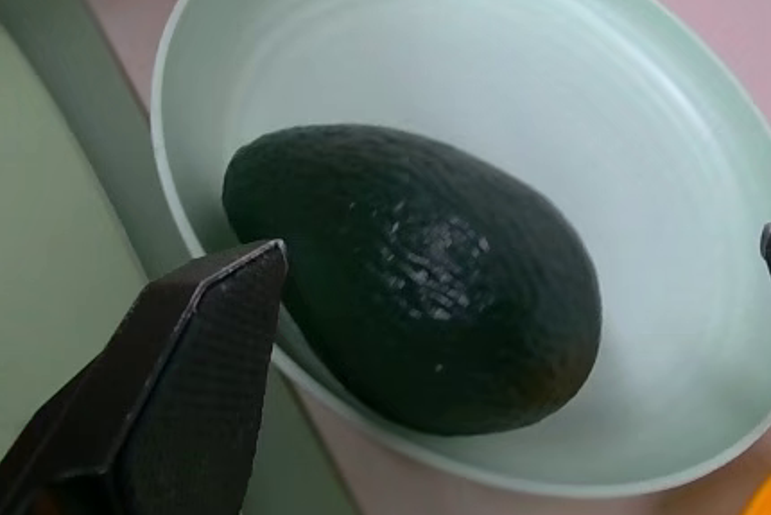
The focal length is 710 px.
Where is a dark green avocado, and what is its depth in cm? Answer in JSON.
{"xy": [422, 280], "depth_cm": 12.8}
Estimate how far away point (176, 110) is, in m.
0.152
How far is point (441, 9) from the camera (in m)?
0.239
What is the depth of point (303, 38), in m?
0.202
